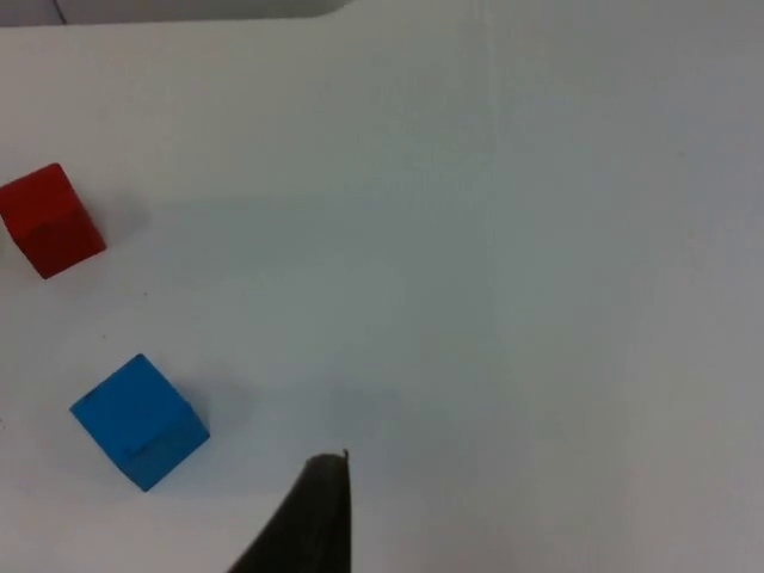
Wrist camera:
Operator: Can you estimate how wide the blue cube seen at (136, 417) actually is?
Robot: 65mm
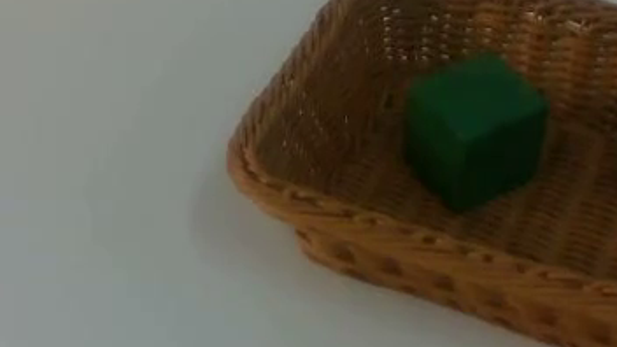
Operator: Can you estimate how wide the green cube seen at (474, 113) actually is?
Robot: 73mm
